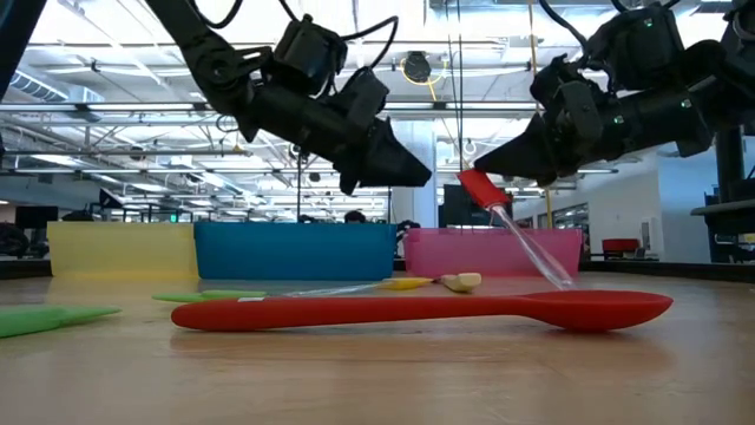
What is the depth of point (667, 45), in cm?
36.5
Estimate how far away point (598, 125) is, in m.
0.306
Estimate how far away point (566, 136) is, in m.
0.372
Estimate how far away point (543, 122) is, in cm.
37.3
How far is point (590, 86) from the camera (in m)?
0.313
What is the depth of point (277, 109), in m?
0.412
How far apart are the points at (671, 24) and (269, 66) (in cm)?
41.7
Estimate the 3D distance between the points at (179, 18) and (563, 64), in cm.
40.0
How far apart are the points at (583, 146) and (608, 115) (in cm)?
6.7
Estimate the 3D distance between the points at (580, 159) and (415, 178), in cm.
16.9
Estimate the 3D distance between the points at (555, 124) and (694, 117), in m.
0.125
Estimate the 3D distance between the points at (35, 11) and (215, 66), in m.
0.217
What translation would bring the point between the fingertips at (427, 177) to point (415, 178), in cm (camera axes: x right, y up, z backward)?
-1.2, -0.1, -0.8
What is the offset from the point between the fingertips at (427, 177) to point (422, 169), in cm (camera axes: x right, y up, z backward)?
-0.7, 0.8, 1.4
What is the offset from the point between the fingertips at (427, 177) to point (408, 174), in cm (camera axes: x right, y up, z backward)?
-2.3, 0.2, 1.8
